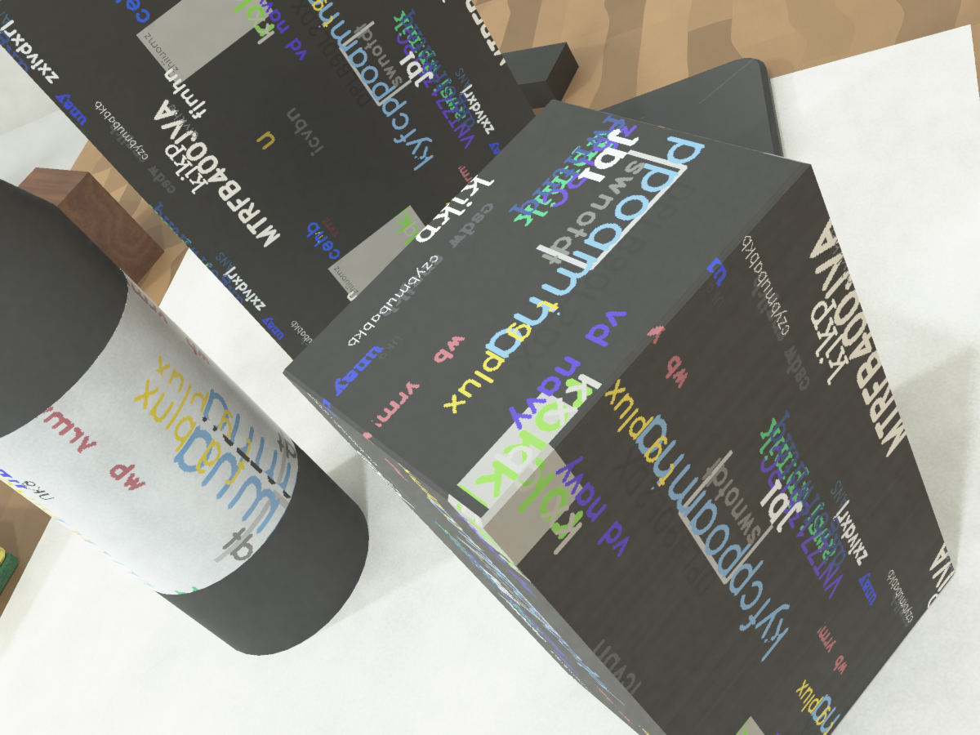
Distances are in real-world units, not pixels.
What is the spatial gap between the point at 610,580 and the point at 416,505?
4.8 cm

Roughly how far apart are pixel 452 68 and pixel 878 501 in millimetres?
149

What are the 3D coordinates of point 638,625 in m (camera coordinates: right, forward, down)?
(0.025, 0.179, 0.043)

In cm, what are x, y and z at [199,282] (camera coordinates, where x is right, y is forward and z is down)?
(-13.4, 49.8, -4.0)

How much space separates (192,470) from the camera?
0.281 metres

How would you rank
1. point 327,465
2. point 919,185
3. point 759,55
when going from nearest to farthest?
point 919,185 → point 327,465 → point 759,55

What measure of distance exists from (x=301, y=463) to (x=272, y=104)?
0.361 feet

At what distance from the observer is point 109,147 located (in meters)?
0.250

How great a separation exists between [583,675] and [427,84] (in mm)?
150

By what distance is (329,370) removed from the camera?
7.34 inches

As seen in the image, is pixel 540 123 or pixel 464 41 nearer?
pixel 540 123

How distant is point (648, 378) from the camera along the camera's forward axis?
0.158 meters

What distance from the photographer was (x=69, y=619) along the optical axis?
0.387m

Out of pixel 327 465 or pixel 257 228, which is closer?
pixel 257 228

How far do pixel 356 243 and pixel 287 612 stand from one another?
112 mm

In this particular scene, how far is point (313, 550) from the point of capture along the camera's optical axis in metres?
0.317

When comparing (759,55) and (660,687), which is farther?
(759,55)

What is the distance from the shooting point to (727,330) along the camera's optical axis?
166 millimetres

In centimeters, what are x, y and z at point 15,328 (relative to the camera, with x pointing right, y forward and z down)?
(-10.7, 24.1, -0.9)

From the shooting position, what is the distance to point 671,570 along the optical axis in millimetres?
179

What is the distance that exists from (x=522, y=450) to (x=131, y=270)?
0.416m

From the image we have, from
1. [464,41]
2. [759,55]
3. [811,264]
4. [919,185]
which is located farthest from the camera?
[759,55]

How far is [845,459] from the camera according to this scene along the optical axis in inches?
7.87
